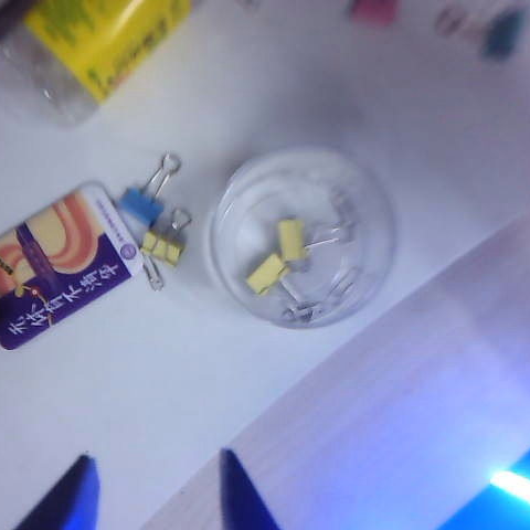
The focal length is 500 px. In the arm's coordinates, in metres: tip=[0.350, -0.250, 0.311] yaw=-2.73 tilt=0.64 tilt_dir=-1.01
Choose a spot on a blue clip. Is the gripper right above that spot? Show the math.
Blue clip: pixel (139, 207)
Where the gripper would land: (231, 370)
Gap right in the picture ≈ -0.061 m
Gap up in the picture ≈ 0.105 m
Picture right, in the arm's axes = (cos(yaw), sin(yaw)) = (cos(-2.73), sin(-2.73)) = (-0.916, -0.400)
Picture up, in the arm's axes = (-sin(yaw), cos(yaw)) = (0.400, -0.916)
Move = gap right · picture right + gap up · picture up = -0.061 · (-0.916, -0.400) + 0.105 · (0.400, -0.916) = (0.098, -0.072) m
New position = tip + move = (0.350, -0.250) + (0.098, -0.072) = (0.448, -0.322) m
Distance to move = √(0.098² + (-0.072)²) = 0.122 m
Lined up (within 0.02 m)? 0.122 ≥ 0.02, so no
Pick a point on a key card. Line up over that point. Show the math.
Key card: pixel (50, 272)
Where the gripper would land: (231, 370)
Gap right in the picture ≈ -0.121 m
Gap up in the picture ≈ 0.063 m
Picture right, in the arm's axes = (cos(yaw), sin(yaw)) = (cos(-2.73), sin(-2.73)) = (-0.916, -0.400)
Picture up, in the arm's axes = (-sin(yaw), cos(yaw)) = (0.400, -0.916)
Move = gap right · picture right + gap up · picture up = -0.121 · (-0.916, -0.400) + 0.063 · (0.400, -0.916) = (0.136, -0.009) m
New position = tip + move = (0.350, -0.250) + (0.136, -0.009) = (0.486, -0.259) m
Distance to move = √(0.136² + (-0.009)²) = 0.136 m
Already lined up (within 0.02 m)? 0.136 ≥ 0.02, so no
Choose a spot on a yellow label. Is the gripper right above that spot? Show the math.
Yellow label: pixel (105, 34)
Where the gripper would land: (231, 370)
Gap right in the picture ≈ -0.071 m
Gap up in the picture ≈ 0.192 m
Picture right, in the arm's axes = (cos(yaw), sin(yaw)) = (cos(-2.73), sin(-2.73)) = (-0.916, -0.400)
Picture up, in the arm's axes = (-sin(yaw), cos(yaw)) = (0.400, -0.916)
Move = gap right · picture right + gap up · picture up = -0.071 · (-0.916, -0.400) + 0.192 · (0.400, -0.916) = (0.142, -0.147) m
New position = tip + move = (0.350, -0.250) + (0.142, -0.147) = (0.492, -0.397) m
Distance to move = √(0.142² + (-0.147)²) = 0.204 m
Lined up (within 0.02 m)? 0.204 ≥ 0.02, so no
